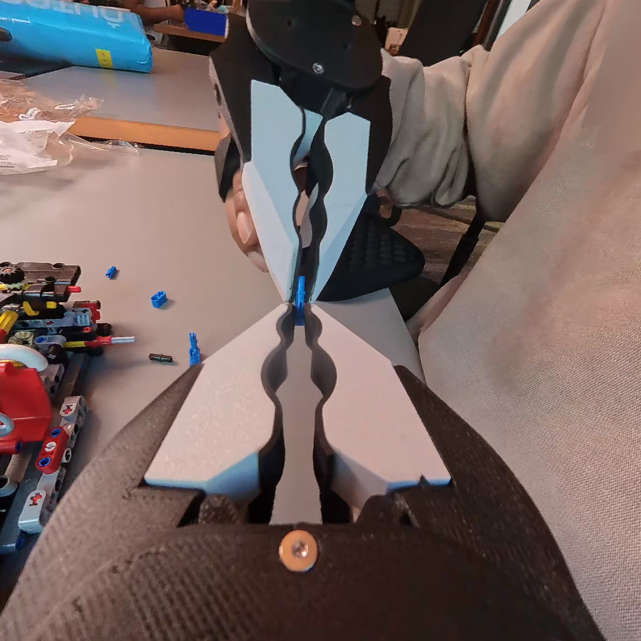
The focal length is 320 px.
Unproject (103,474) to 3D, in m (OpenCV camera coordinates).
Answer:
(-0.045, 0.032, 0.061)

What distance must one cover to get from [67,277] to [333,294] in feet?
0.702

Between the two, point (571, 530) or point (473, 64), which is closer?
point (571, 530)

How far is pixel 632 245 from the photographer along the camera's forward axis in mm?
170

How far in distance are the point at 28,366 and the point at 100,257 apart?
0.194 m

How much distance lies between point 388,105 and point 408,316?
0.243 meters

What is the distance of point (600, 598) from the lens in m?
0.141

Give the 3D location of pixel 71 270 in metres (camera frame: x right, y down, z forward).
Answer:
(-0.180, -0.035, 0.218)

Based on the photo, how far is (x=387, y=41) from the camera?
3.948 meters

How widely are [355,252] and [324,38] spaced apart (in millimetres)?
205

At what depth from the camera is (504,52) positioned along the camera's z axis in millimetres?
297

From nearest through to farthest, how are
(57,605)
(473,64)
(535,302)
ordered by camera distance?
(57,605) → (535,302) → (473,64)

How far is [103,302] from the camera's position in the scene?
0.863 feet

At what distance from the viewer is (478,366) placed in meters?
0.222

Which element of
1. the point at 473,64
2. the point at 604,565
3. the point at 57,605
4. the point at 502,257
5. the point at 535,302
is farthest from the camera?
the point at 473,64

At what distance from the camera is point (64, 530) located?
0.169 ft

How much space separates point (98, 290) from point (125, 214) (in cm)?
15.2

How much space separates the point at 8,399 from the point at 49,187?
37.4 centimetres

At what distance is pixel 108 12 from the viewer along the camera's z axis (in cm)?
77.6

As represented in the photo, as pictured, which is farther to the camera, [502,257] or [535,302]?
[502,257]

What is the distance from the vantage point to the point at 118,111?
21.64 inches

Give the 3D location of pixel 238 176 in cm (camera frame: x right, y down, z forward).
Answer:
(-4.3, -7.5, 16.7)
